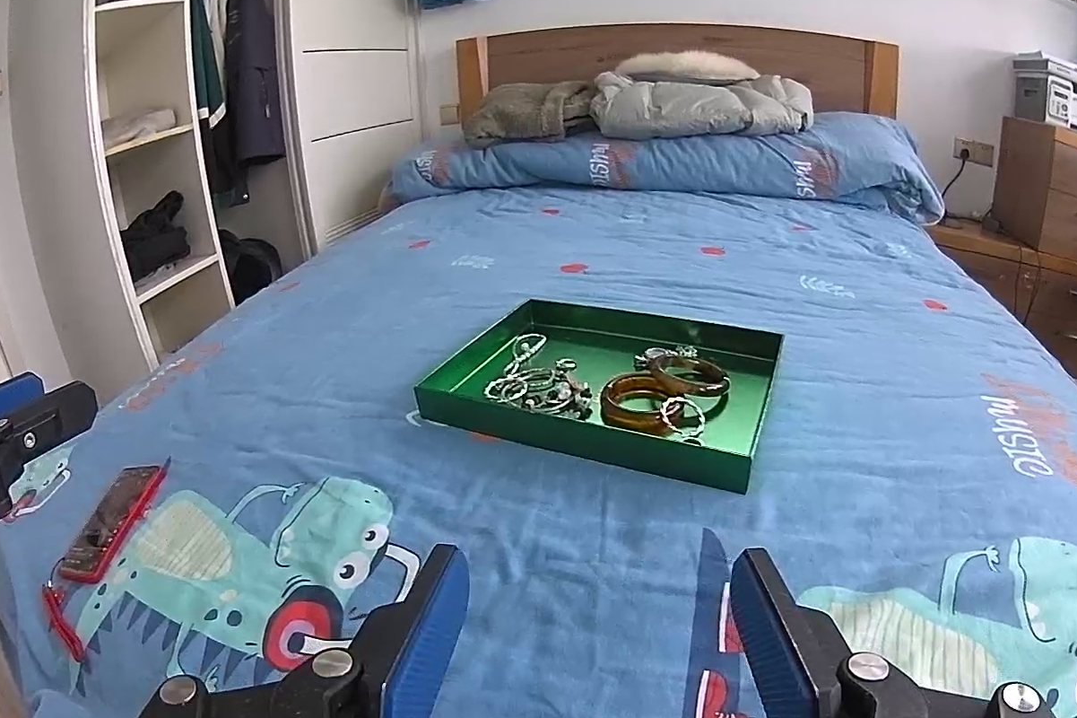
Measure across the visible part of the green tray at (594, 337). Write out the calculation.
Real size ≈ 30.3 cm
Opposite edges: (462, 348), (764, 415)
Size in the image = sqrt((764 - 462)^2 + (415 - 348)^2) = 309 px
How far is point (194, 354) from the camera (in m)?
0.684
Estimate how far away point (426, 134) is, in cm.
196.4
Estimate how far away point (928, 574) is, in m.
0.308
